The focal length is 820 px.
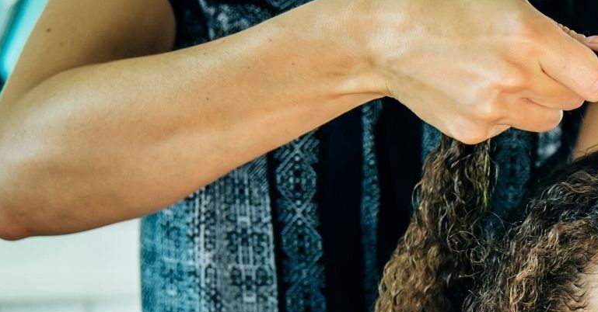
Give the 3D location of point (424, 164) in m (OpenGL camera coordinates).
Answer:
(0.11, -0.01, -0.69)

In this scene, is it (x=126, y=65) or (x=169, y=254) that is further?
(x=169, y=254)

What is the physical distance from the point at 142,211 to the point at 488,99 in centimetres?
27

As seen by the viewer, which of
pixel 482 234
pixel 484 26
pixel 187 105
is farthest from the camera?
pixel 482 234

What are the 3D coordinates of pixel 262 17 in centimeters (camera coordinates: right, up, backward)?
(-3, 12, -73)

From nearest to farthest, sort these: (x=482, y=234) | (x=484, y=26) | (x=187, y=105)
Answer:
(x=484, y=26) → (x=187, y=105) → (x=482, y=234)

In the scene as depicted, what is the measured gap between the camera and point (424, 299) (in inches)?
27.3

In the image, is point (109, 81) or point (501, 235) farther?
point (501, 235)

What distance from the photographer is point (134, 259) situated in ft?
4.62

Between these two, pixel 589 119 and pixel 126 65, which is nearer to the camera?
pixel 126 65

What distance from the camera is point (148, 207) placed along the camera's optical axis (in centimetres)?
61

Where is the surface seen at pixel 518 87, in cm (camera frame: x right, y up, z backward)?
(13, 4, -48)

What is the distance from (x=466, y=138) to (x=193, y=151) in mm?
187

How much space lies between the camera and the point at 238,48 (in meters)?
0.55

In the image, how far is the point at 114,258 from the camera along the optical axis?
1.37m

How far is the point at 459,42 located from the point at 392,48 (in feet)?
0.14

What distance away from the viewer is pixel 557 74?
47 centimetres

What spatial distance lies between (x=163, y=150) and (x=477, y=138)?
0.21 metres

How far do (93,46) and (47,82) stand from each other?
0.17 feet

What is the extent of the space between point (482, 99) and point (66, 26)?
13.1 inches

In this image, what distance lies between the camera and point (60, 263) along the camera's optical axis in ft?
4.23

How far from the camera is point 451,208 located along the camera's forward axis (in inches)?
26.6

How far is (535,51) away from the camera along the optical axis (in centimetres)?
46
